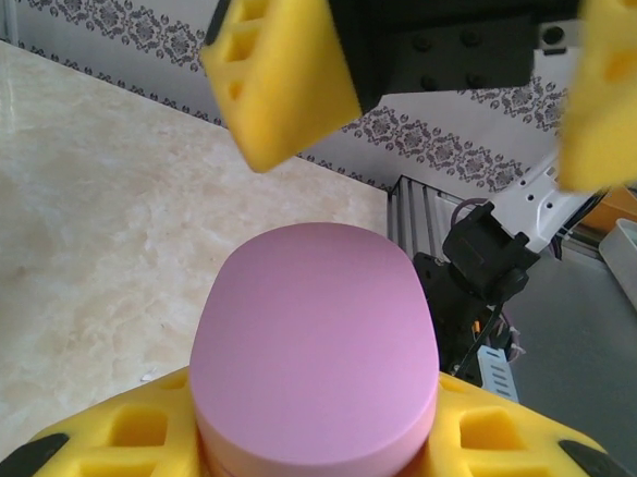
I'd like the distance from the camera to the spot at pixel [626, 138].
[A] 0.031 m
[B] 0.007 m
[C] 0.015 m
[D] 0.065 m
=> D
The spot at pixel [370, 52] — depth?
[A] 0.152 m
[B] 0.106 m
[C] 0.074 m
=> A
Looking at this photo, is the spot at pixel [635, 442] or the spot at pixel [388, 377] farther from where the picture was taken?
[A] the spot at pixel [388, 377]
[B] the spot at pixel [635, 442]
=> B
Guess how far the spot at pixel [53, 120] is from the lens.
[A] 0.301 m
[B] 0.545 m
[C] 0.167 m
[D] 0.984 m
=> B
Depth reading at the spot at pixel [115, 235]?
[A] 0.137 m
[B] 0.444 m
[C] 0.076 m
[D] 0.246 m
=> B
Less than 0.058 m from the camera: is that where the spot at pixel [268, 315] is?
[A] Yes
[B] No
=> B
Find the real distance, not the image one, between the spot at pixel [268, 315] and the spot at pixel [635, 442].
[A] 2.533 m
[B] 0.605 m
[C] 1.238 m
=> B
